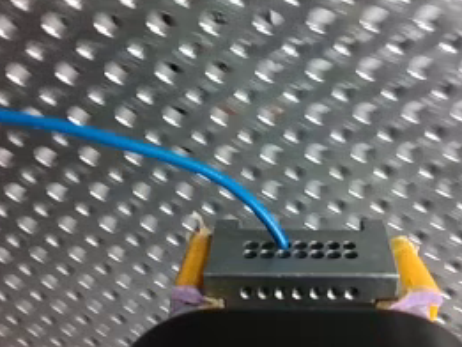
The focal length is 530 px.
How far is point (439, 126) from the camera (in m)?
0.224
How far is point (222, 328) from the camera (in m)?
0.080
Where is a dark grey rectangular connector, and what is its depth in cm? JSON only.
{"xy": [335, 269], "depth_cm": 11.0}
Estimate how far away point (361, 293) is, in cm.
11.0
